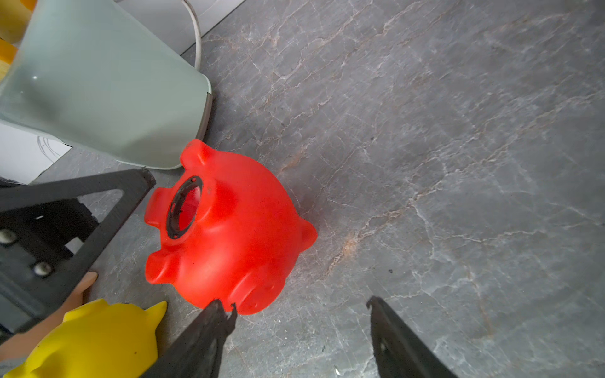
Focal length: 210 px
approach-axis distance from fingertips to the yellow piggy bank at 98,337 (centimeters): 5.4
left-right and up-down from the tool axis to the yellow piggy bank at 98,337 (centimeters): left: 18.6 / down: 11.7
